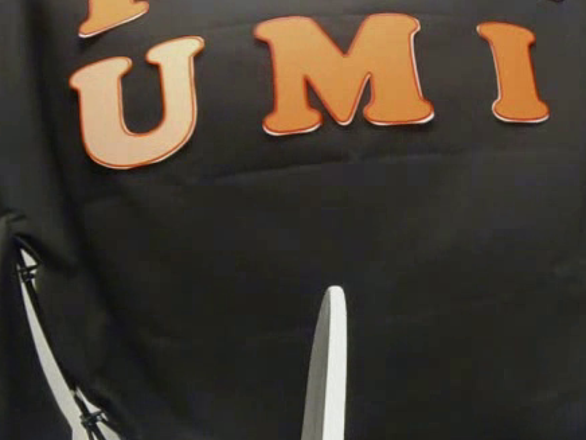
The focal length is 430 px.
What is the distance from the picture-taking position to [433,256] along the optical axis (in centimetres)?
107.7

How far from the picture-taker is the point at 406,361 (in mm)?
1128

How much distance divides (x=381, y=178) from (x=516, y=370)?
78.8cm

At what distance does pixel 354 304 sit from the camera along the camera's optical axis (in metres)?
1.11

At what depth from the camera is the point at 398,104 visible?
3.375ft

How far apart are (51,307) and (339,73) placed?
42.46 inches

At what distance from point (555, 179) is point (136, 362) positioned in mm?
1392

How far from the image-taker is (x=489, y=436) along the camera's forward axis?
1171 mm

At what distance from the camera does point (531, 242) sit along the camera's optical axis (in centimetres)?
105.8

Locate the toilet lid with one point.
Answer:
(328, 390)

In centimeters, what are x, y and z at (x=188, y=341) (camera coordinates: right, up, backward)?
(-30.6, -38.3, -116.9)

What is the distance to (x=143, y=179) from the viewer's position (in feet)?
3.52

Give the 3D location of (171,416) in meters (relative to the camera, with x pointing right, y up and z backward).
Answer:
(-0.422, -0.707, -1.237)

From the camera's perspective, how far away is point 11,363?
899 mm

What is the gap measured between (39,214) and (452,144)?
112.8 cm
